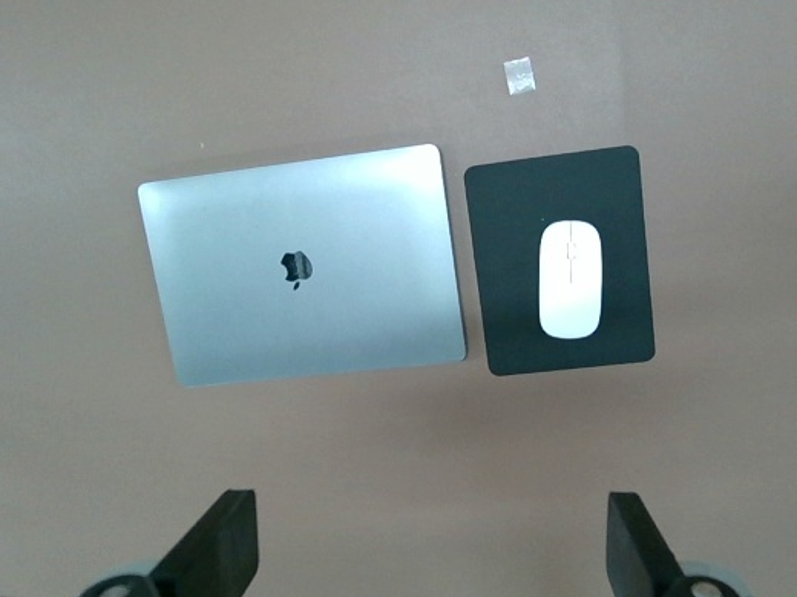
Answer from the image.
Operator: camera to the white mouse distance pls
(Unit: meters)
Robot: Around 0.570 m.
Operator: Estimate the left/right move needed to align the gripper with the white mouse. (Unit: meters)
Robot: From here, 0.104 m right.
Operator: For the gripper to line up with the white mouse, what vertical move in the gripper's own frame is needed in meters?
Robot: Moving 0.019 m up aligns it.
